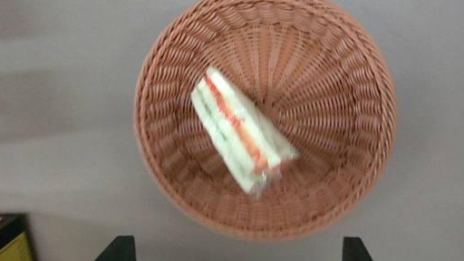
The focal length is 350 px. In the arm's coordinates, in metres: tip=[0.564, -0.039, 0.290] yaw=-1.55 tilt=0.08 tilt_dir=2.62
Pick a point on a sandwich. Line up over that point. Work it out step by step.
Sandwich: at (243, 129)
Going straight down, the gripper lands at: (261, 140)
Offset right in the picture ≈ -0.019 m
Offset up in the picture ≈ 0.008 m
Picture right, in the arm's axes = (cos(yaw), sin(yaw)) = (cos(-1.55), sin(-1.55)) = (0.021, -1.000)
Picture up, in the arm's axes = (-sin(yaw), cos(yaw)) = (1.000, 0.021)
Move = offset right × picture right + offset up × picture up = -0.019 × (0.021, -1.000) + 0.008 × (1.000, 0.021) = (0.008, 0.019) m
Goal = tip + move = (0.564, -0.039) + (0.008, 0.019) = (0.572, -0.020) m
Distance to move = √(0.008² + 0.019²) = 0.021 m
Already lined up (within 0.02 m)? 0.021 ≥ 0.02, so no
